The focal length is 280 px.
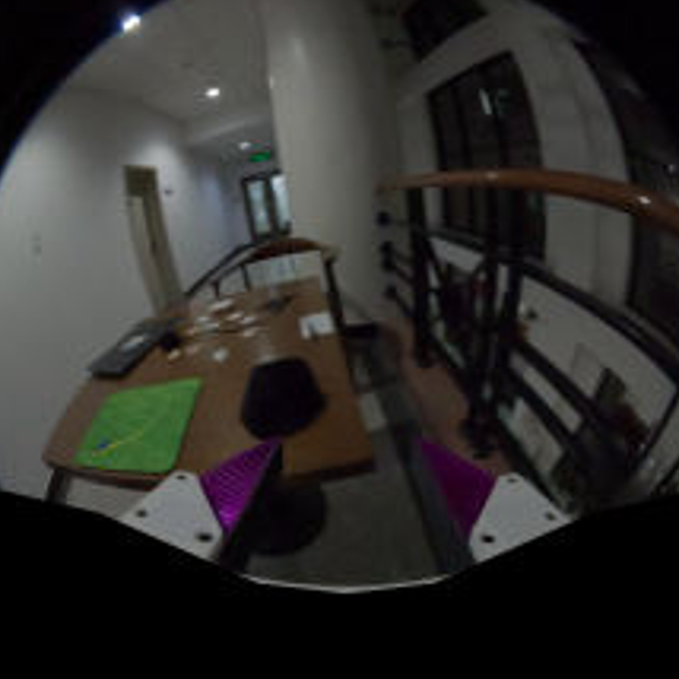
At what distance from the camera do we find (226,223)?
18.318 ft

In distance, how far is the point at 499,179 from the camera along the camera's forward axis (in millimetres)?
424

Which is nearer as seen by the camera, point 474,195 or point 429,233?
point 429,233

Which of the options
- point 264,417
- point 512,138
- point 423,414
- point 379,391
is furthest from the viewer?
point 512,138

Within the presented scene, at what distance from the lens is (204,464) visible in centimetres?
28.6

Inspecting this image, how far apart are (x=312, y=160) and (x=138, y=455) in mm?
1690

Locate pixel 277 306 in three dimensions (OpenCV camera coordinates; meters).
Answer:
(-0.158, -0.085, 0.694)

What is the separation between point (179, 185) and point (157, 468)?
179.33 inches

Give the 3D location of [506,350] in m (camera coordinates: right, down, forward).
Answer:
(0.440, 0.029, 0.641)

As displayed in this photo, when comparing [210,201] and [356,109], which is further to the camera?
[210,201]

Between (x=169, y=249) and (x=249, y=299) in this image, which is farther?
(x=169, y=249)

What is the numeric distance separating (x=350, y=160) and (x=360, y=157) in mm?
60

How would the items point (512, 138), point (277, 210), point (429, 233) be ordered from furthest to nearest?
1. point (277, 210)
2. point (512, 138)
3. point (429, 233)

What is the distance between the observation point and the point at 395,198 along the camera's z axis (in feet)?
5.100

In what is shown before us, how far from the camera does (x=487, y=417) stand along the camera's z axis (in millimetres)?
770

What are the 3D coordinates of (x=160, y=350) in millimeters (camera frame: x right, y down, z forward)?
(-451, 27, 592)

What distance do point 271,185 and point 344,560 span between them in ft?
22.661

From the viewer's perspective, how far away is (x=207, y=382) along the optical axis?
0.445 metres

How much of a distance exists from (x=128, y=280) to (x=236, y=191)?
463.7 centimetres

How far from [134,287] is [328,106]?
8.203ft

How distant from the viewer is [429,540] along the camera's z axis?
2.281 ft

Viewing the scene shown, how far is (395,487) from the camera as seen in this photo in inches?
36.26

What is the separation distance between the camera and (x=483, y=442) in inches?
32.26
